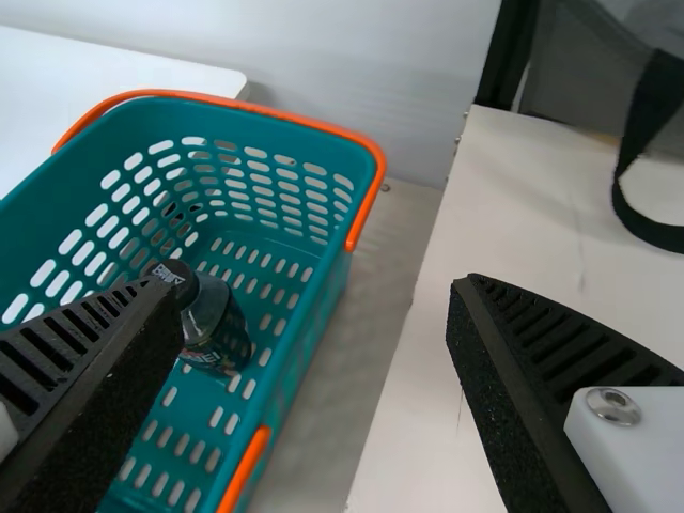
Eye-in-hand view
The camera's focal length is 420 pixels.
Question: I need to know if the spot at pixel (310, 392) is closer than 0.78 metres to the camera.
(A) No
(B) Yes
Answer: B

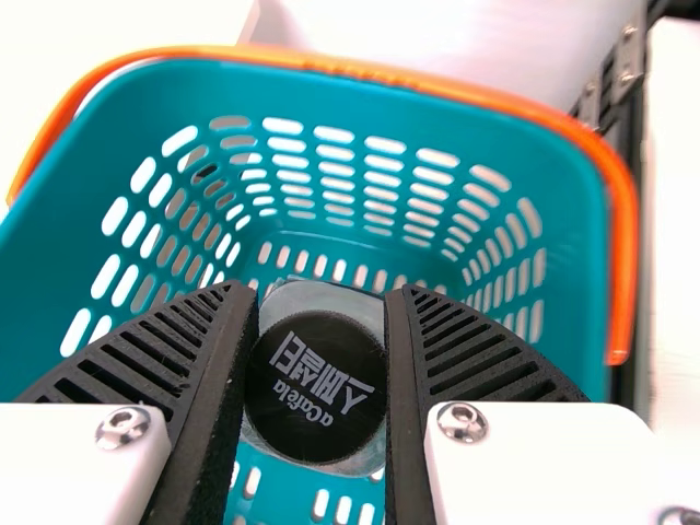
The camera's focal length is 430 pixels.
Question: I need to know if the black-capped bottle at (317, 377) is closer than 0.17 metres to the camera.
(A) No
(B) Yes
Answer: B

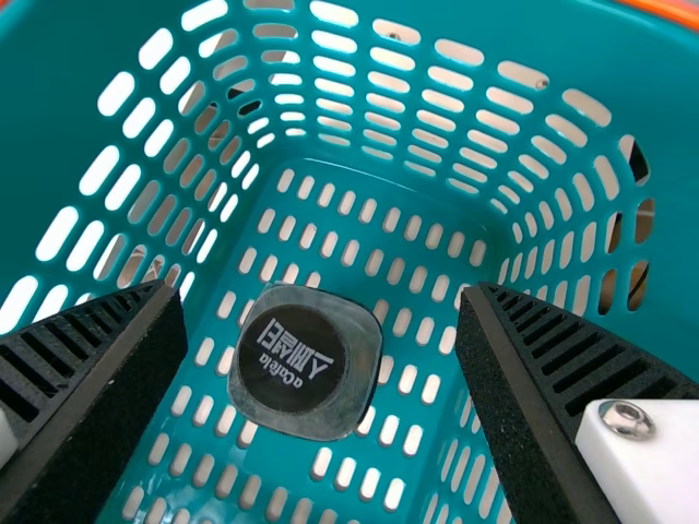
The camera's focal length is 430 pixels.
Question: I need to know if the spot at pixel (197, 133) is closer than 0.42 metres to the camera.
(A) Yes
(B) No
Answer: A

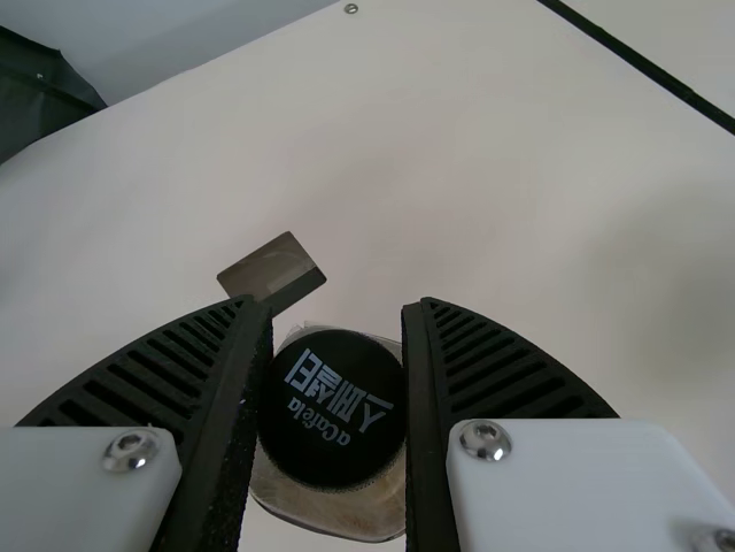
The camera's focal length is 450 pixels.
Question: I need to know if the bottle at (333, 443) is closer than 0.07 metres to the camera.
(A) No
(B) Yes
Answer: A

